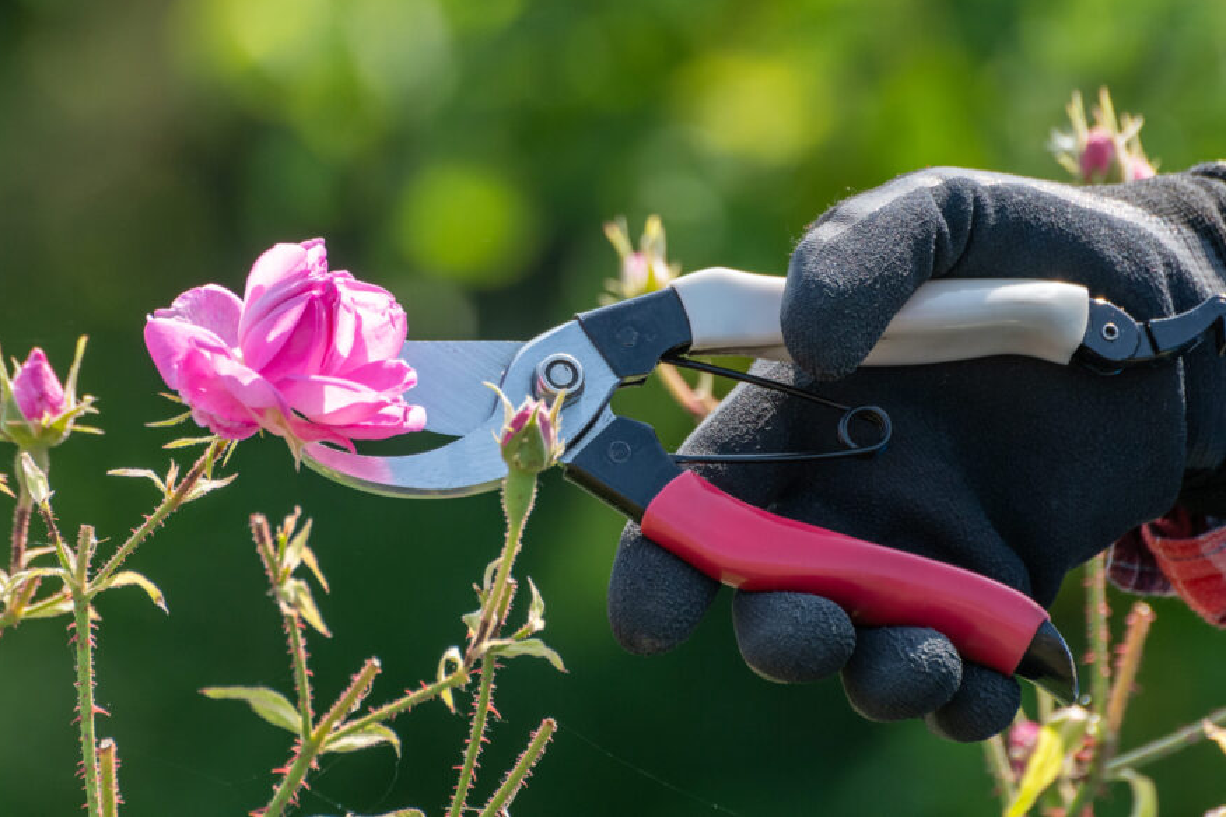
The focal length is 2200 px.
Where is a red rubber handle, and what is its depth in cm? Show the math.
Position in the image: (841, 571)
Opposite edges: (648, 507), (1034, 633)
Span in the image = √((1034 - 648)² + (633 - 507)²) = 406 px
Real span ≈ 9.0 cm
Depth = focal length × real span / span in the image = 2200 × 9.0 / 406 = 48.8 cm
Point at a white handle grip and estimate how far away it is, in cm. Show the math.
Position in the image: (910, 329)
Opposite edges: (686, 312), (1086, 323)
Span in the image = √((1086 - 686)² + (323 - 312)²) = 400 px
Real span ≈ 9.4 cm
Depth = focal length × real span / span in the image = 2200 × 9.4 / 400 = 51.7 cm
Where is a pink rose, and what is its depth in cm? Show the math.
Position in the image: (290, 354)
Opposite edges: (144, 332), (413, 371)
Span in the image = √((413 - 144)² + (371 - 332)²) = 272 px
Real span ≈ 5.4 cm
Depth = focal length × real span / span in the image = 2200 × 5.4 / 272 = 43.7 cm
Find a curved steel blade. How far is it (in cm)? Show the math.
Position in the image: (479, 442)
Opposite edges: (339, 481), (608, 367)
Span in the image = √((608 - 339)² + (481 - 367)²) = 292 px
Real span ≈ 6.4 cm
Depth = focal length × real span / span in the image = 2200 × 6.4 / 292 = 48.2 cm
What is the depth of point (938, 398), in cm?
53.6
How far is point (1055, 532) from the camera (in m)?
0.54
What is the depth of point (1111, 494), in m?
0.54
